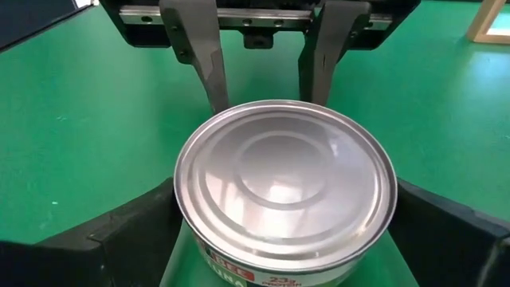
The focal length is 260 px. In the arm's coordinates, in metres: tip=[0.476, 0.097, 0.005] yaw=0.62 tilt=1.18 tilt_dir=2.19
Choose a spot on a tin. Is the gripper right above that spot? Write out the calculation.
Tin: pixel (285, 179)
Going straight down, the gripper lands at: (282, 188)
Gap right in the image ≈ -0.001 m
Gap up in the image ≈ -0.009 m (as if seen from straight overhead; perspective puts the point's pixel above the landing spot)
Image right, in the arm's axes = (cos(yaw), sin(yaw)) = (cos(0.62), sin(0.62)) = (0.814, 0.581)
Image up, in the arm's axes = (-sin(yaw), cos(yaw)) = (-0.581, 0.814)
Move = gap right · image right + gap up · image up = -0.001 · (0.814, 0.581) + (-0.009) · (-0.581, 0.814) = (0.004, -0.008) m
New position = tip + move = (0.476, 0.097) + (0.004, -0.008) = (0.480, 0.089) m
Length of the move = √(0.004² + (-0.008)²) = 0.009 m
Lined up (within 0.02 m)? 0.009 < 0.02, so yes
